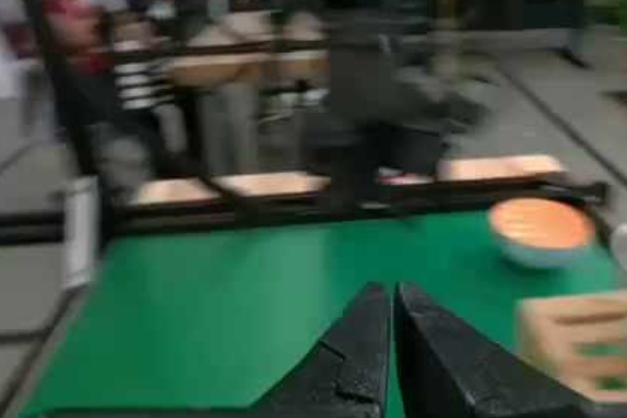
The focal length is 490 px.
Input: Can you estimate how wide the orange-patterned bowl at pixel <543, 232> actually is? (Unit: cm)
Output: roughly 12.4 cm
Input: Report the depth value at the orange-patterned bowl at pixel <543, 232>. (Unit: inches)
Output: That's 25.6 in.
